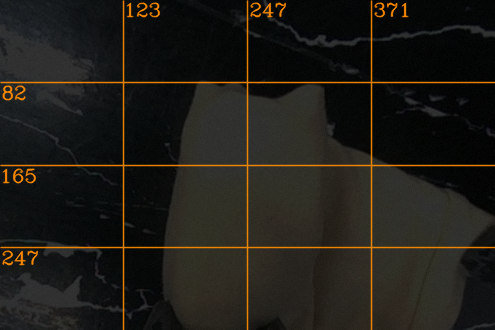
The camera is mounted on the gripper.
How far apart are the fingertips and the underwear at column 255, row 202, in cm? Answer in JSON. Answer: {"result_cm": 4.0}
